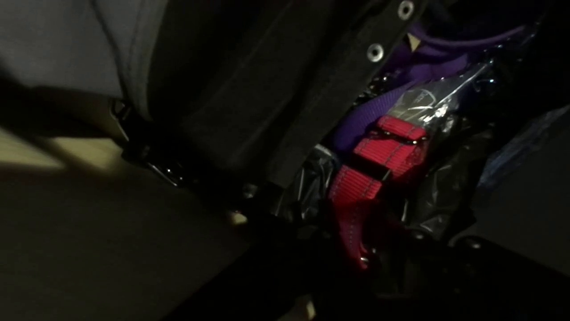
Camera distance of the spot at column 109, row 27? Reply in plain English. 99 mm from the camera.
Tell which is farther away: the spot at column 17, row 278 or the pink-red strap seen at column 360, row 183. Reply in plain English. I'd go with the pink-red strap seen at column 360, row 183.
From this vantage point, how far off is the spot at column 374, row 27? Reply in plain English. 125 mm.
